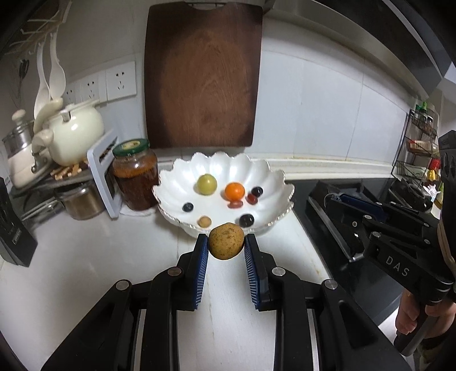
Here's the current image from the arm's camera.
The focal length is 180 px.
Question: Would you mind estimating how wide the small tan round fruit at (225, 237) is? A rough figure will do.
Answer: 23 mm

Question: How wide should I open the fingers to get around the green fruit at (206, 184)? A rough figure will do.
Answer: 46 mm

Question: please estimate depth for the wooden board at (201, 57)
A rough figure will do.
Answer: 299 mm

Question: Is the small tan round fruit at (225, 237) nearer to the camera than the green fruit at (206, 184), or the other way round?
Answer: the small tan round fruit

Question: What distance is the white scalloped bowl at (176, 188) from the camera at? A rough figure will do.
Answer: 393 mm

